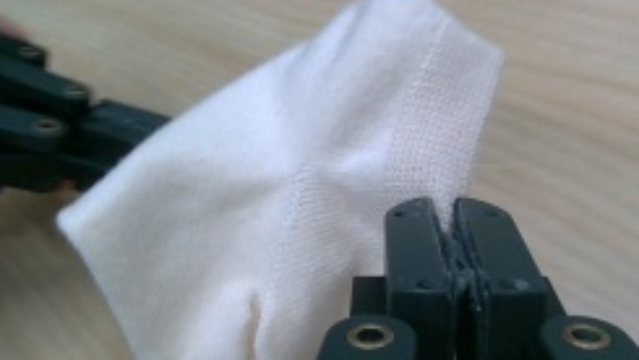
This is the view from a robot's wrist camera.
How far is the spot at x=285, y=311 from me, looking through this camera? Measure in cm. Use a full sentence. The camera is separated from the spot at x=285, y=311 by 12 cm.
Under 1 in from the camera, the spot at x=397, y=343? no
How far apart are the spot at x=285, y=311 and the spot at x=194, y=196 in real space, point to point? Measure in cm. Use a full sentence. The spot at x=285, y=311 and the spot at x=194, y=196 sit about 4 cm from each other.
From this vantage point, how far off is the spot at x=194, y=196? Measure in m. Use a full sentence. The camera sees the spot at x=194, y=196 at a depth of 0.13 m.
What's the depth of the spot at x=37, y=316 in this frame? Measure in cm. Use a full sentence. The range from the camera to the spot at x=37, y=316 is 19 cm.
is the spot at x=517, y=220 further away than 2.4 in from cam yes
